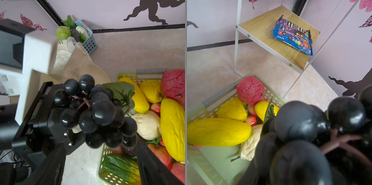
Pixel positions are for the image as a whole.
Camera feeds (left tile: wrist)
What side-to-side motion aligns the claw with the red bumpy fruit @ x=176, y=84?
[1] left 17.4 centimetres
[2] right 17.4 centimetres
2
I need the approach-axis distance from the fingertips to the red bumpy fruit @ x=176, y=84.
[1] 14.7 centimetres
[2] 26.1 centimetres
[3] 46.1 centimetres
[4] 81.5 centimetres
1
